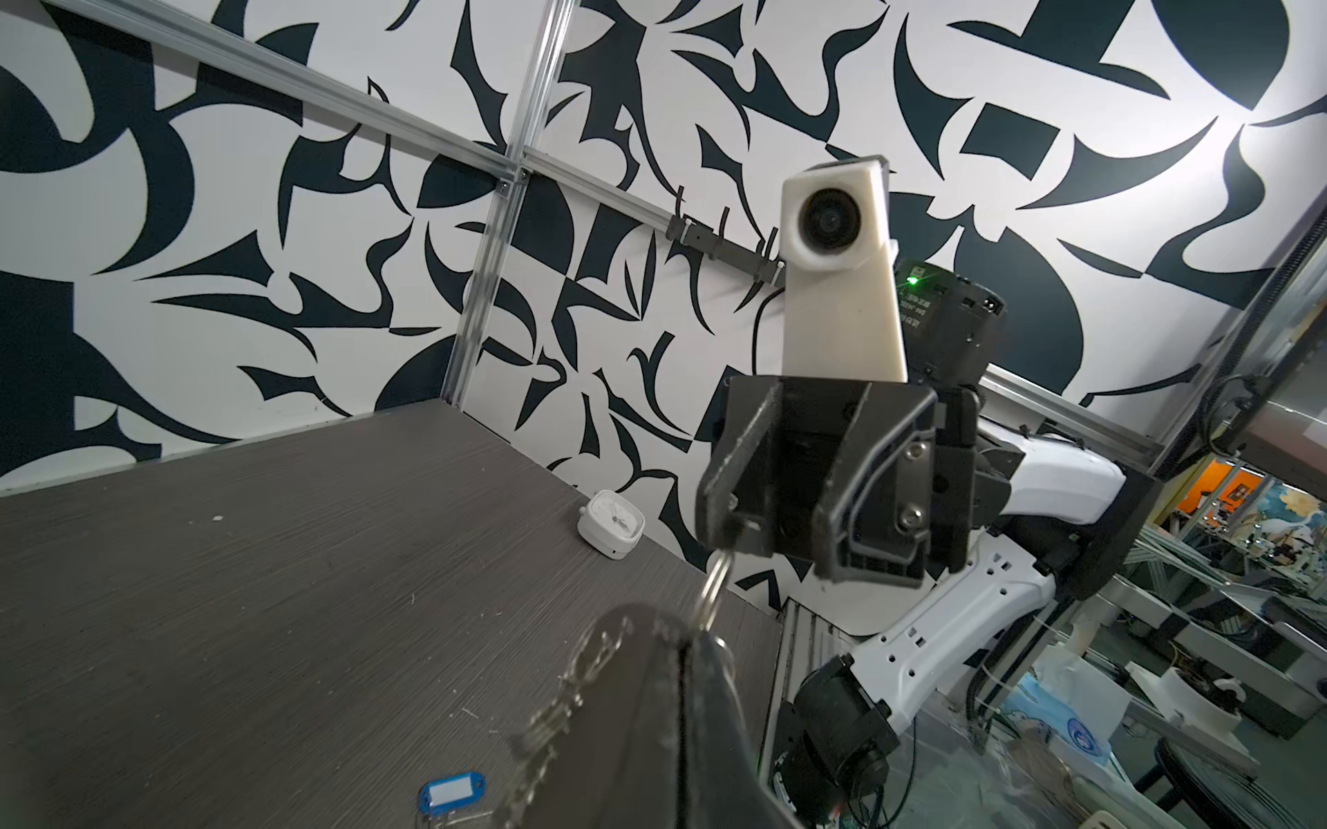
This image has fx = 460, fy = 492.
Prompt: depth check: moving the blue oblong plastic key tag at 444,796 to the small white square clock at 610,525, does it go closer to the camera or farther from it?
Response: Farther.

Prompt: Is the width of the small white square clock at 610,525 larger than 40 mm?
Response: Yes.

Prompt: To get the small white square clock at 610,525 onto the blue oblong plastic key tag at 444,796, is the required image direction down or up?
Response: Down.

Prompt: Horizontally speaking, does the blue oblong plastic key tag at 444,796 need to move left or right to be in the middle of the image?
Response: Right.

